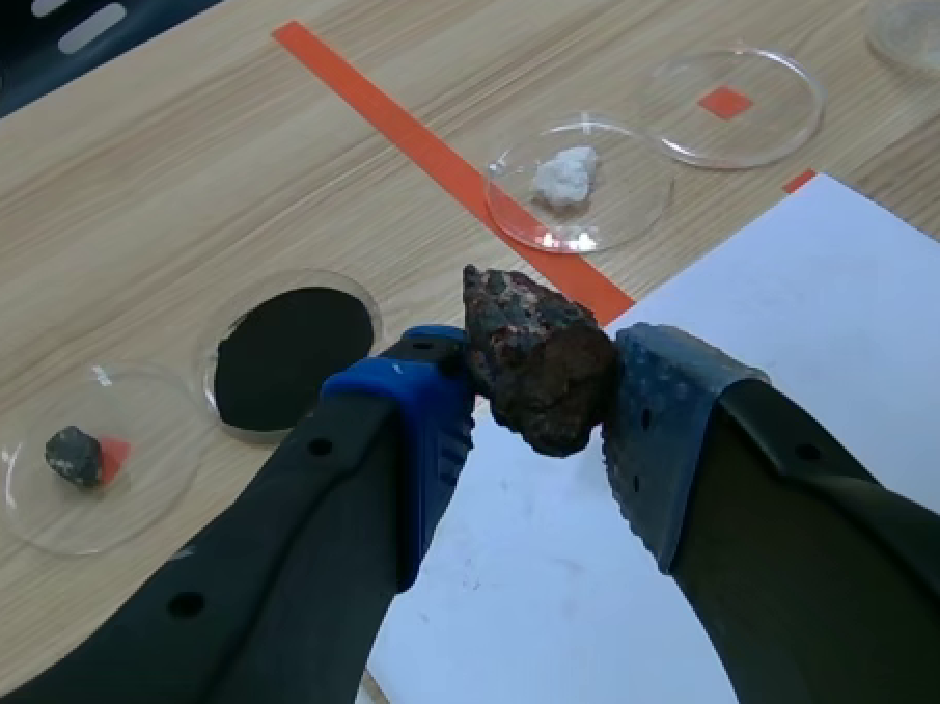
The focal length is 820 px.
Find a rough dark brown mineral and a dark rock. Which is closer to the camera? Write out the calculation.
Rough dark brown mineral: at (542, 360), depth ≈ 13.5 cm
Dark rock: at (73, 451), depth ≈ 34.0 cm
Depths: 13.5 < 34.0
Closer: rough dark brown mineral
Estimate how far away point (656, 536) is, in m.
0.130
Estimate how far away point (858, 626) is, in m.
0.086
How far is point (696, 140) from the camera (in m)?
0.414
